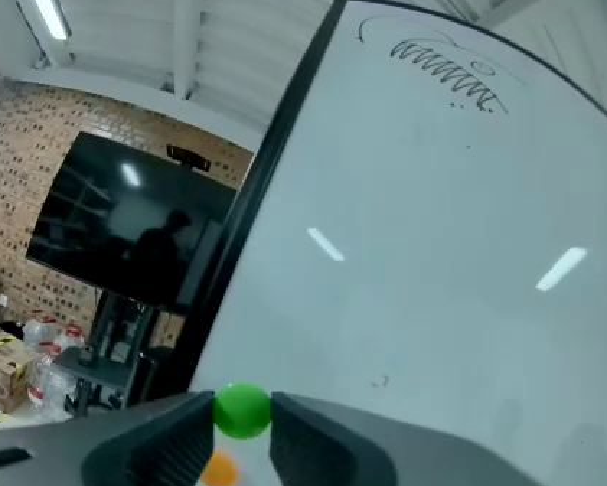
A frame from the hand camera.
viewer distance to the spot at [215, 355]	11.2 cm
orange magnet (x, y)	[219, 470]
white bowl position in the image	Not in this picture
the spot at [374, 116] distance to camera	17.2 cm
